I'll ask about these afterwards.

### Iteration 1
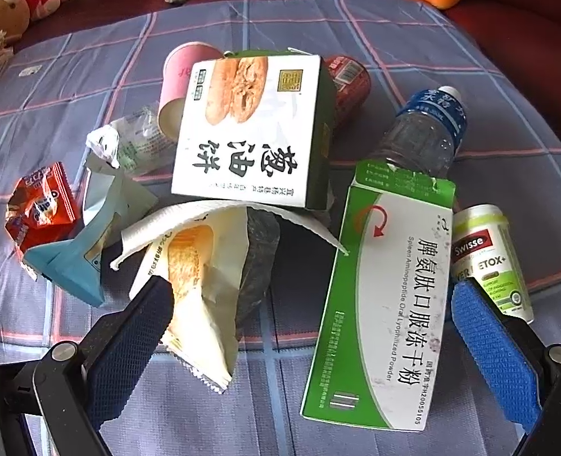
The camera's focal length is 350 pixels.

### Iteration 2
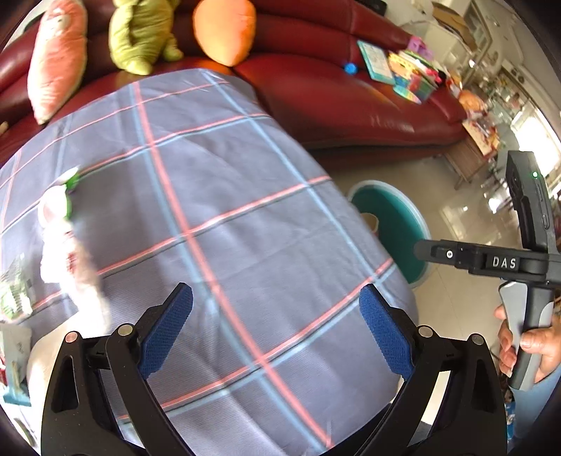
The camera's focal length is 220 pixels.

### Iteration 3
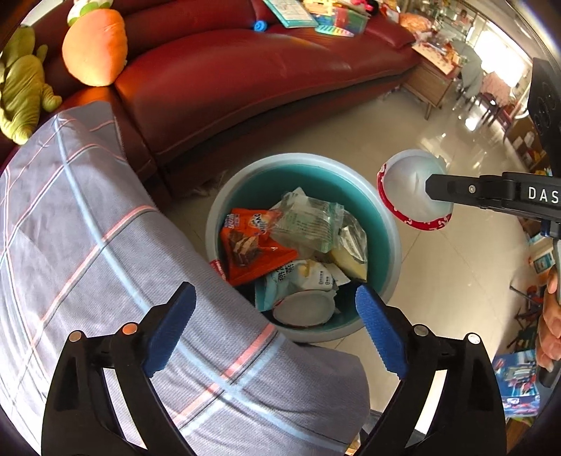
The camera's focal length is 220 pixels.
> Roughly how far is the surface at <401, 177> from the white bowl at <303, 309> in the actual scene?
Approximately 6.9 inches
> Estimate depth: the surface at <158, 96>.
Approximately 14.2 inches
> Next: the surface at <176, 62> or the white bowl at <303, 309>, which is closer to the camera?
The white bowl at <303, 309>
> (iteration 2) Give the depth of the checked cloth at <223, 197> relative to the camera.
Approximately 9.8 inches
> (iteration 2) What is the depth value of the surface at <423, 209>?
Approximately 43.4 inches
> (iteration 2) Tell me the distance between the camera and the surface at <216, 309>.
Approximately 7.5 inches
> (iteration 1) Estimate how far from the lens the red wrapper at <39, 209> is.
Approximately 9.3 inches
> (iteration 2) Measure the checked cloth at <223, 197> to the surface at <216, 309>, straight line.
Approximately 5.1 inches
